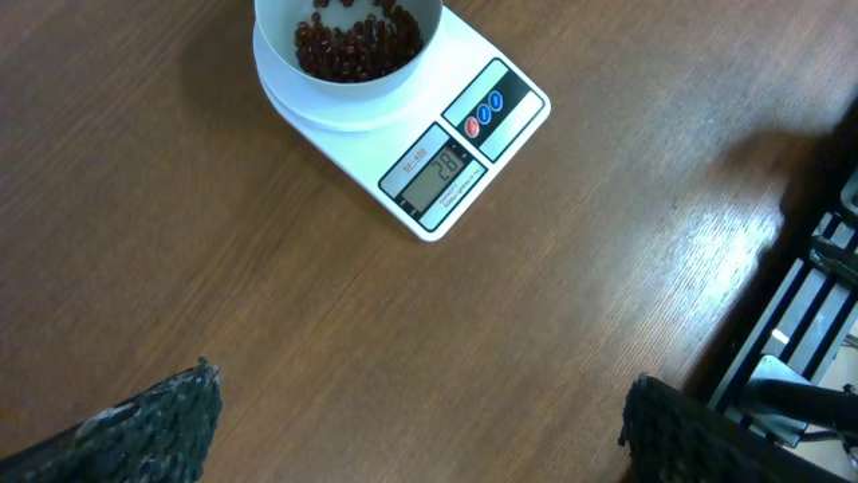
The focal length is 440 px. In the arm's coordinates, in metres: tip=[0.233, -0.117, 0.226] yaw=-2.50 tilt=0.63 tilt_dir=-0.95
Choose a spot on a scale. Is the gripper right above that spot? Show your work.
Scale: at (443, 160)
Going straight down, the gripper lands at: (423, 341)
Gap right in the picture ≈ 0.014 m
Gap up in the picture ≈ 0.136 m
Picture right, in the arm's axes = (cos(yaw), sin(yaw)) = (cos(-2.50), sin(-2.50)) = (-0.801, -0.598)
Picture up, in the arm's axes = (-sin(yaw), cos(yaw)) = (0.598, -0.801)
Move = gap right × picture right + gap up × picture up = 0.014 × (-0.801, -0.598) + 0.136 × (0.598, -0.801) = (0.070, -0.117) m
New position = tip + move = (0.233, -0.117) + (0.070, -0.117) = (0.303, -0.234) m
Length of the move = √(0.070² + (-0.117)²) = 0.136 m
Lined up (within 0.02 m)? 0.136 ≥ 0.02, so no
